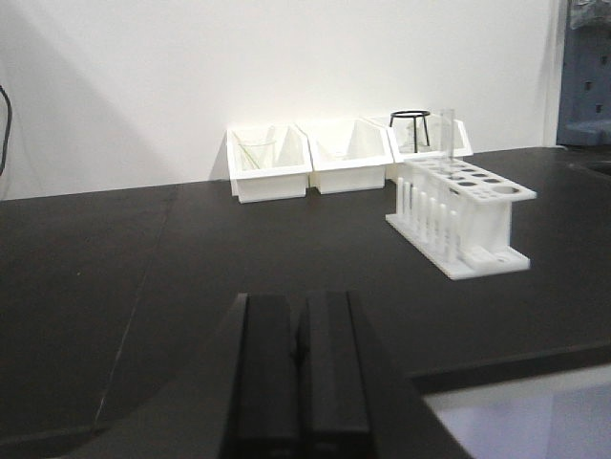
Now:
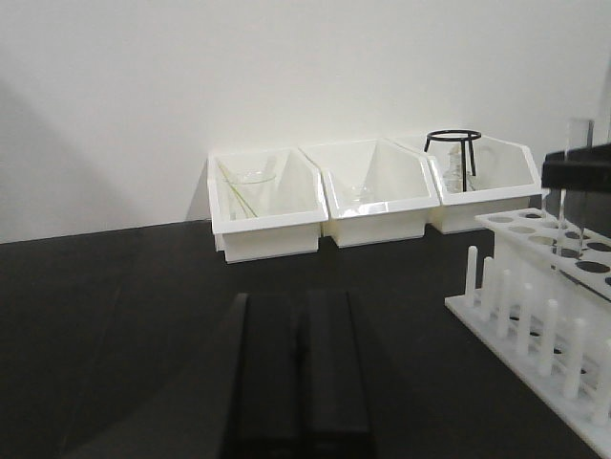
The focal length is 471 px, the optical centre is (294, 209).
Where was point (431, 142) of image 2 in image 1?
[394, 119]
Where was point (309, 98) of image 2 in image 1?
[303, 86]
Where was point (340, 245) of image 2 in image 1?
[322, 192]
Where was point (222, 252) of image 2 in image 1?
[237, 197]
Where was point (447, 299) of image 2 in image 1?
[387, 216]
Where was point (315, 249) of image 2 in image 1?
[303, 194]
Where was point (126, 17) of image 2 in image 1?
[167, 24]
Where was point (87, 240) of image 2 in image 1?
[136, 191]
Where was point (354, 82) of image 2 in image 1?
[338, 74]
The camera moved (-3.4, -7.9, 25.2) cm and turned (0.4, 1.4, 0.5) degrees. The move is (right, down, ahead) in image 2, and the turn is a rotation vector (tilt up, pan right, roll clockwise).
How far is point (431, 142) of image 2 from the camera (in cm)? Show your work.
In image 1: (394, 119)
Lens distortion: small
With the camera's turn undone = (394, 119) rotated by (-0.4, -1.4, -0.5) degrees = (381, 122)
Parallax in x = 381 - 431 = -50 px
Pixels from centre = 381 - 294 = 87 px
Depth = (focal length * move right - pixels from centre * move ahead) / parallax = (471 * (-3.4) - 87 * 25.2) / (-50) = (-1601.4 - 2192.4) / (-50) = -3793.8 / (-50) = 75.9 cm
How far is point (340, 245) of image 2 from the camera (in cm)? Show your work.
In image 1: (322, 192)
Lens distortion: small
With the camera's turn undone = (322, 192) rotated by (-0.4, -1.4, -0.5) degrees = (310, 195)
Parallax in y = 195 - 245 = -50 px
Pixels from centre = 195 - 209 = -14 px
Depth = (focal length * move down - pixels from centre * move ahead) / parallax = (471 * (-7.9) - (-14) * 25.2) / (-50) = (-3720.9 - (-352.8)) / (-50) = -3368.1 / (-50) = 67.4 cm
